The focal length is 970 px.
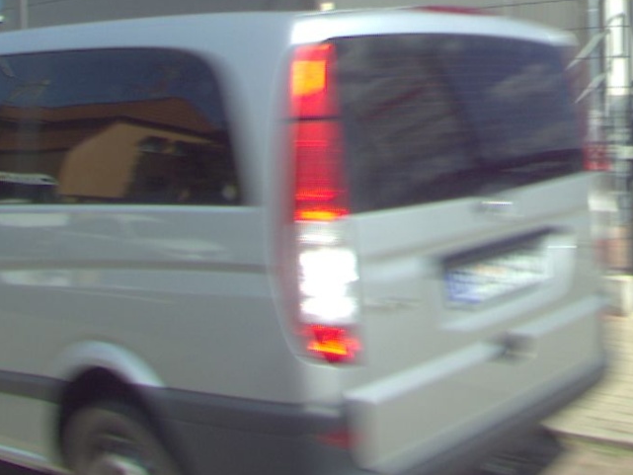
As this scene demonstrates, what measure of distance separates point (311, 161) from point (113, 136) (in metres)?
2.69

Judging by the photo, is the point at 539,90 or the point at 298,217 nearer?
the point at 298,217

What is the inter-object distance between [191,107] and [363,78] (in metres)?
2.83

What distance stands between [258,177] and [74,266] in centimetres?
88

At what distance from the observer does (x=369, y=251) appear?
292 cm

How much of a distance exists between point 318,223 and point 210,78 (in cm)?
58

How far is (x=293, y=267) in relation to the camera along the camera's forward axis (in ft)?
9.21

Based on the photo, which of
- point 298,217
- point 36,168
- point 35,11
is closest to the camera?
point 298,217

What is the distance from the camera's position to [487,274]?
335 centimetres

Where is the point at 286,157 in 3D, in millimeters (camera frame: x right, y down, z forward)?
(-77, -216, 2786)

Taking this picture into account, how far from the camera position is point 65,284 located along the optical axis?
3508mm

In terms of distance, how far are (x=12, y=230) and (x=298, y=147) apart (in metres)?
1.45

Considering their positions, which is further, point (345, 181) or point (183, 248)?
point (183, 248)

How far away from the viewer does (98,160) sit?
522 centimetres

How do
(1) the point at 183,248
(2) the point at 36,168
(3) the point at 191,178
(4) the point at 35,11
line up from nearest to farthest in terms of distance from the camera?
(1) the point at 183,248
(2) the point at 36,168
(3) the point at 191,178
(4) the point at 35,11

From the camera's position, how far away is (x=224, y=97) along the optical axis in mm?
2977

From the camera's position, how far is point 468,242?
10.5 feet

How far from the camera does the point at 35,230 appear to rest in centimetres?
364

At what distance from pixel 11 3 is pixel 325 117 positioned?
34.6 ft

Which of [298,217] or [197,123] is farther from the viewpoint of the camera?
[197,123]

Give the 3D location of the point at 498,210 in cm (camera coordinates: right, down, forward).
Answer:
(62, -8, 330)

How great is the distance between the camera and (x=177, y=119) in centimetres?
554

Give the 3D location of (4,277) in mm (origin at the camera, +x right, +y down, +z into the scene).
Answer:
(-1075, 120, 3814)
